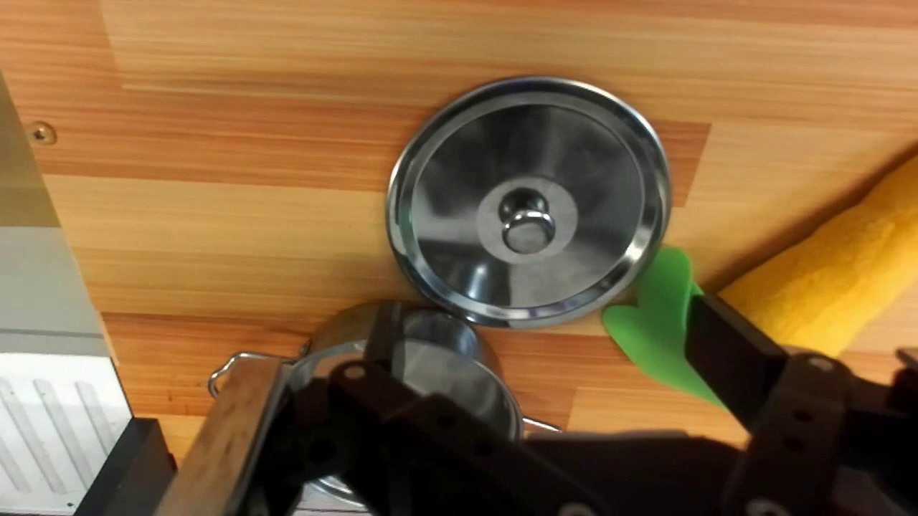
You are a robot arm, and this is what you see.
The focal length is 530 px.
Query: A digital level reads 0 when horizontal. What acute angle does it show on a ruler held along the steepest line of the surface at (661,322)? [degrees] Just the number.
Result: 59
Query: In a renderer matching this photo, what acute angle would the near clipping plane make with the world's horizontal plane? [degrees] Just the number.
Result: 32
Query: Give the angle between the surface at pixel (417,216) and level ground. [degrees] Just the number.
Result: 2
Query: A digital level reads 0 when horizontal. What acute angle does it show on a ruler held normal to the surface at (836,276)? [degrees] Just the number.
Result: 48
